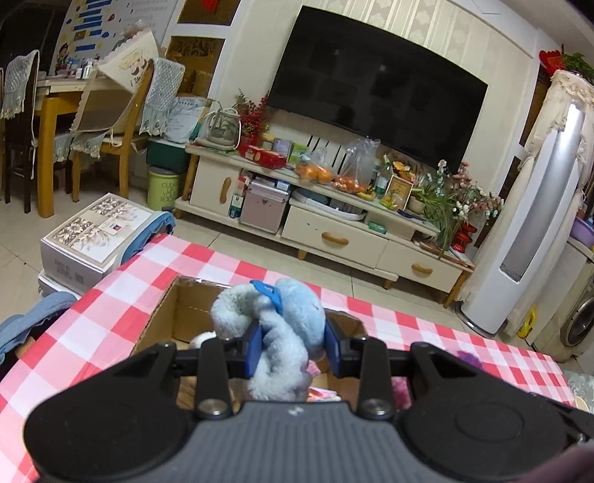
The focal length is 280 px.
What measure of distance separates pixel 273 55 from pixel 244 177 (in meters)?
0.762

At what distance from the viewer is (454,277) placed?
4.731 feet

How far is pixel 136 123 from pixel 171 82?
312 millimetres

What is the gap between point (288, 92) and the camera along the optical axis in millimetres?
1326

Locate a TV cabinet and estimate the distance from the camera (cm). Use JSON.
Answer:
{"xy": [334, 238], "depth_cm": 139.0}

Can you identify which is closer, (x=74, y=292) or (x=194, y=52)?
(x=74, y=292)

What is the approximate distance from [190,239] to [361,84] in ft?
4.060

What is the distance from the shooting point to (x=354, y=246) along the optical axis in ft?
4.637

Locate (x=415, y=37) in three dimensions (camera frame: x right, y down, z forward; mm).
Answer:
(700, -1297, 1102)

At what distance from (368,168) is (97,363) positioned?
138.3 centimetres

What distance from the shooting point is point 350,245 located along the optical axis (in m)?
1.415

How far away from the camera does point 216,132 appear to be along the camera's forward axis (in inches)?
53.68

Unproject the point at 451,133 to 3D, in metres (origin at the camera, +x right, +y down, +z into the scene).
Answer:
(0.907, -0.735, 1.300)

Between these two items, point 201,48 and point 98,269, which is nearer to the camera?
point 98,269

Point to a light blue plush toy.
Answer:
(282,327)

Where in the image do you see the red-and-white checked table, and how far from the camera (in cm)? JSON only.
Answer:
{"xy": [111, 312], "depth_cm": 30.8}

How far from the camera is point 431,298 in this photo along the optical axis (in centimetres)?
157.8

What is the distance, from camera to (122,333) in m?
0.289

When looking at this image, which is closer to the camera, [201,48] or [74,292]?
[74,292]

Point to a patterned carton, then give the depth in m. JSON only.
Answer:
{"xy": [89, 238], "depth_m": 0.413}

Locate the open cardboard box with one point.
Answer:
(175,316)

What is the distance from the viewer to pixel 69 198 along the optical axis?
125.2 cm
